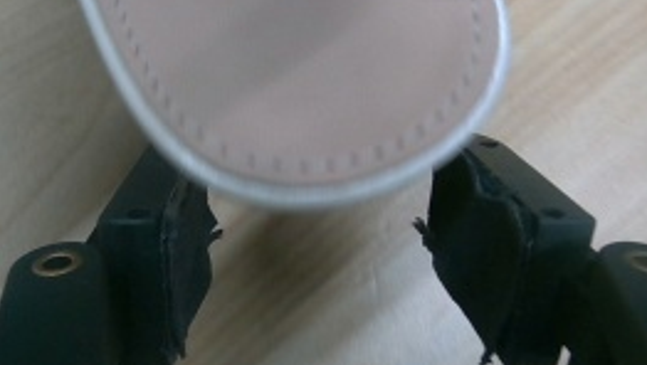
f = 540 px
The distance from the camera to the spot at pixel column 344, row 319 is 5.0 in.
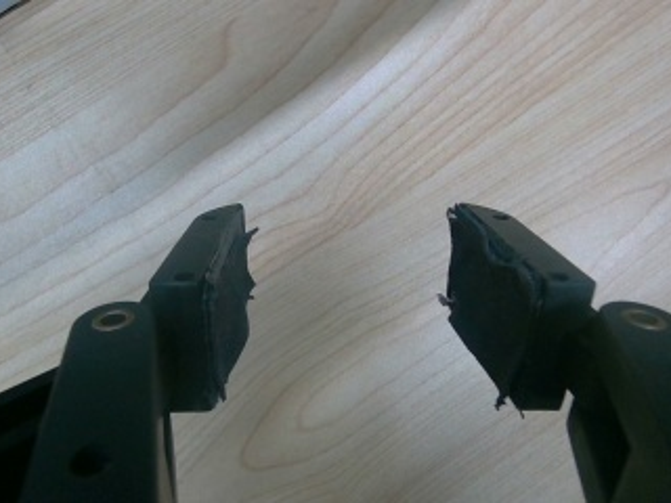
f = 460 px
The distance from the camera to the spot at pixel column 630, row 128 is 6.4 in.
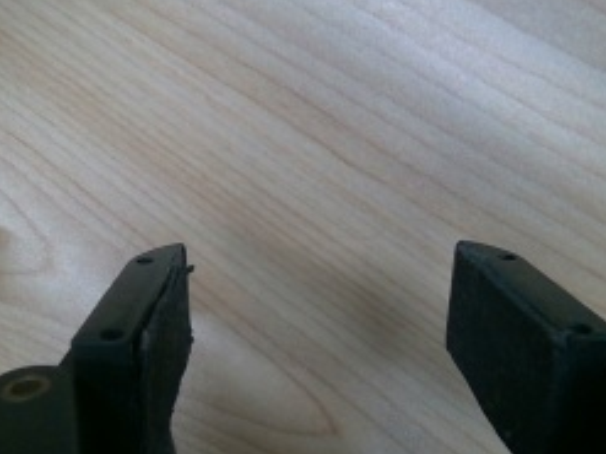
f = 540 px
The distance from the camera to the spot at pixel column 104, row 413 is 2.6 in.
